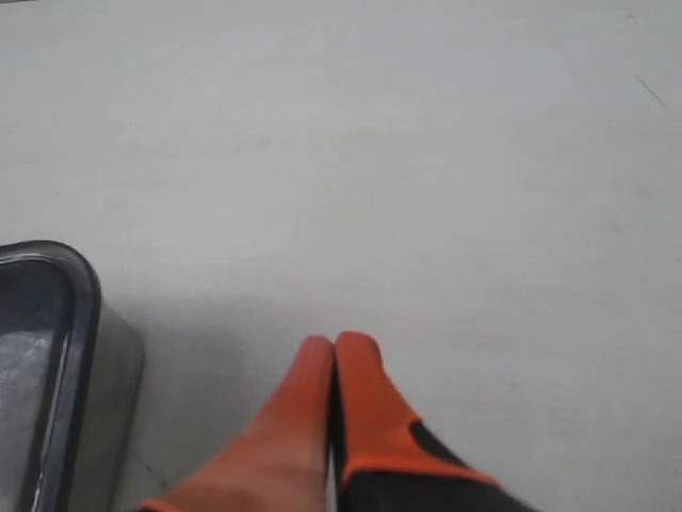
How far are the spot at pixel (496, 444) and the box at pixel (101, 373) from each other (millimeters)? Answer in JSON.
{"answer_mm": 173}

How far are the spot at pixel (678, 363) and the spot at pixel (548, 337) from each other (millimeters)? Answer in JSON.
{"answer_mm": 53}

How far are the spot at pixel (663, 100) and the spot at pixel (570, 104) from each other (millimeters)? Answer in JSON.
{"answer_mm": 49}

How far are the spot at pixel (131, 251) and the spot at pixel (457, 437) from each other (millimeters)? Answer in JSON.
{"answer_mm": 211}

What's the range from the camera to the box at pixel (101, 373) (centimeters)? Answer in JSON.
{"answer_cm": 22.8}

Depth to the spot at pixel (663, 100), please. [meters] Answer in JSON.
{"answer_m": 0.300}

